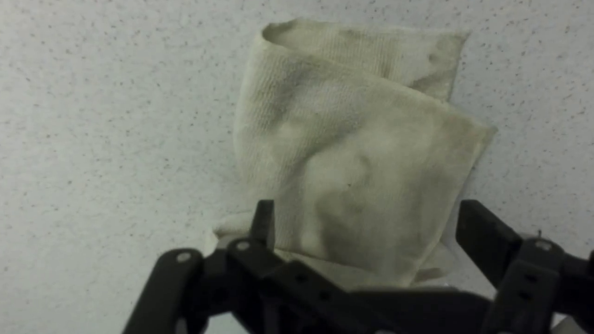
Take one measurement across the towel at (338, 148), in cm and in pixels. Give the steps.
True size ≈ 15.0 cm
Edges: (234, 129), (469, 172)
Size in the image = sqrt((469 - 234)^2 + (172 - 129)^2) = 239 px
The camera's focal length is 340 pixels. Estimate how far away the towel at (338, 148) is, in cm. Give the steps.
Distance from the camera = focal length * true size / size in the image = 340 * 15.0 / 239 = 21.3 cm
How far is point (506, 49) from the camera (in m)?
0.190
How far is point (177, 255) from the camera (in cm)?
10.7
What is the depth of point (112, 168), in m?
0.227
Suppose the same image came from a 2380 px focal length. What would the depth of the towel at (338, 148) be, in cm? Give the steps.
Distance from the camera = focal length * true size / size in the image = 2380 * 15.0 / 239 = 149.4 cm
